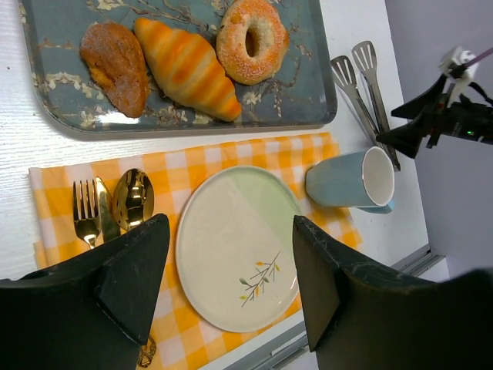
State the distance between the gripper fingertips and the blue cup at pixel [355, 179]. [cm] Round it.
The distance separating the blue cup at pixel [355, 179] from the fingertips is 30 centimeters.
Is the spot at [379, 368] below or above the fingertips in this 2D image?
In the 2D image, the spot at [379, 368] is below the fingertips.
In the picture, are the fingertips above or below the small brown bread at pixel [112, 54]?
In the picture, the fingertips are below the small brown bread at pixel [112, 54].
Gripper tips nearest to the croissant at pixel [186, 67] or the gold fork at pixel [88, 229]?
Between the gold fork at pixel [88, 229] and the croissant at pixel [186, 67], the end-of-arm tool is nearest to the gold fork.
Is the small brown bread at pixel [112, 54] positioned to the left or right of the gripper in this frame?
To grasp the small brown bread at pixel [112, 54], the jaws have to slide left.
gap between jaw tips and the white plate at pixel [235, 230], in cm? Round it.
From the fingertips, the distance to the white plate at pixel [235, 230] comes to 24 centimeters.
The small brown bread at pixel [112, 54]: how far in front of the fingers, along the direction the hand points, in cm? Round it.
Depth-wise, along the approach, the small brown bread at pixel [112, 54] lies in front of the fingers by 21 centimeters.
